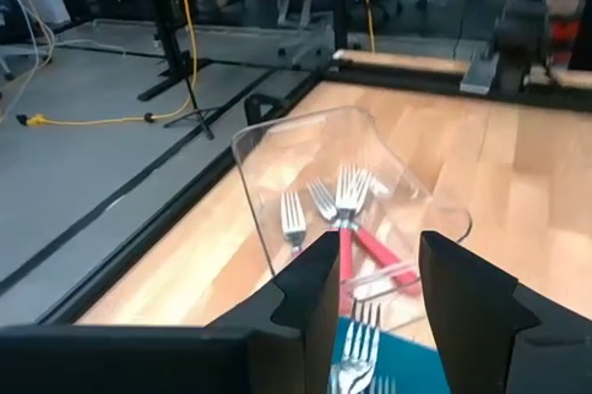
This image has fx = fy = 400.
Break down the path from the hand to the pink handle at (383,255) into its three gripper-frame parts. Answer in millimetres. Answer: 33 to the right, 168 down and 275 forward
